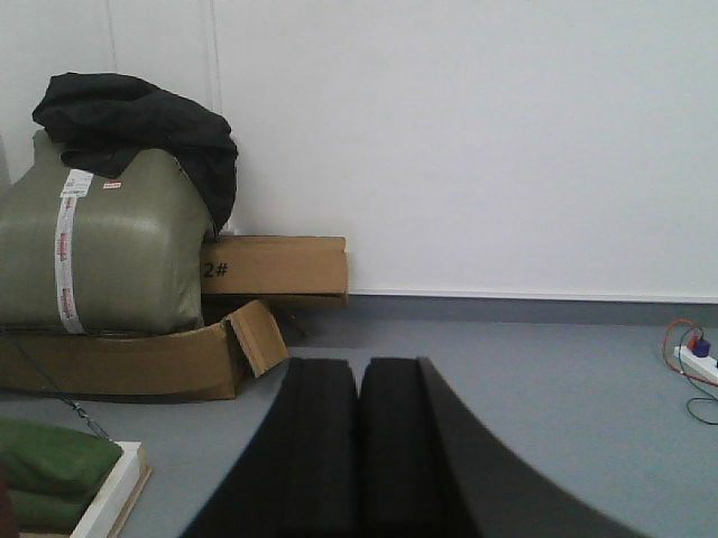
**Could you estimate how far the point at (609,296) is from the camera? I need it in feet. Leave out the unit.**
6.7

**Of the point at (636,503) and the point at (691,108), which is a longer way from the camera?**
point at (691,108)

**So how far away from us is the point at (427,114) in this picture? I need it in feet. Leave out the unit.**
6.1

